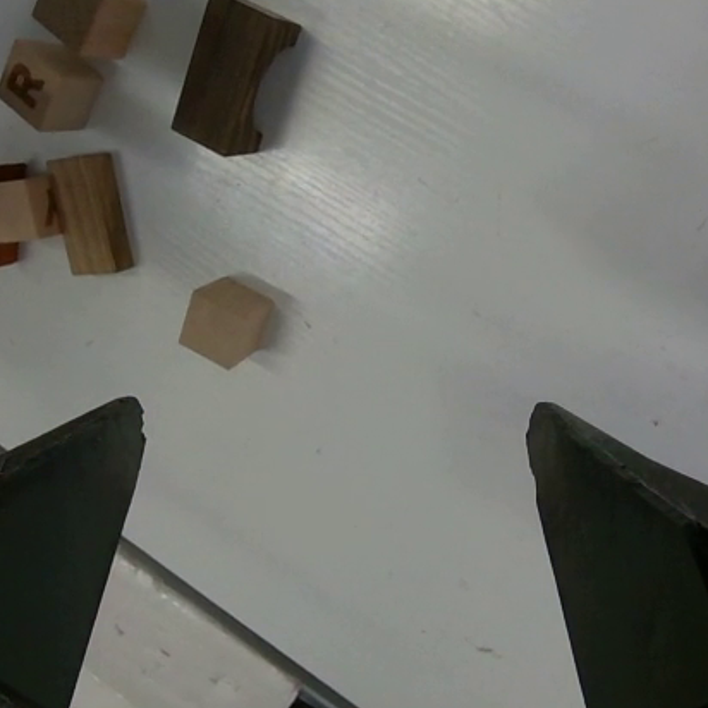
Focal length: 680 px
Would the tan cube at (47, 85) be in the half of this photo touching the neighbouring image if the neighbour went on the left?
yes
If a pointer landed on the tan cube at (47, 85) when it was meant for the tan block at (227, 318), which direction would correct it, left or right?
right
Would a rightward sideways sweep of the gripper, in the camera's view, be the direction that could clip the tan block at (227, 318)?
no
